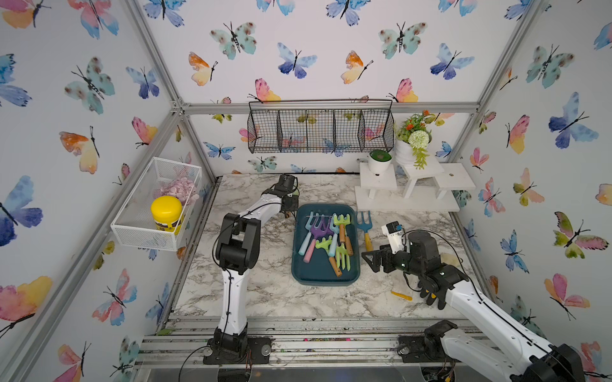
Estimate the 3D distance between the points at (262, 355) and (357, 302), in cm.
35.0
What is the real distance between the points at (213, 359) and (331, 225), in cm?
61.2
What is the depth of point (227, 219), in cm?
59.4
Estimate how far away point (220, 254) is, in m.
0.592
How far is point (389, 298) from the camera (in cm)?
86.4
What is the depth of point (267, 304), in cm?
84.8
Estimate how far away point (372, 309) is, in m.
0.839
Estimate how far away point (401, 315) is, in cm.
82.4
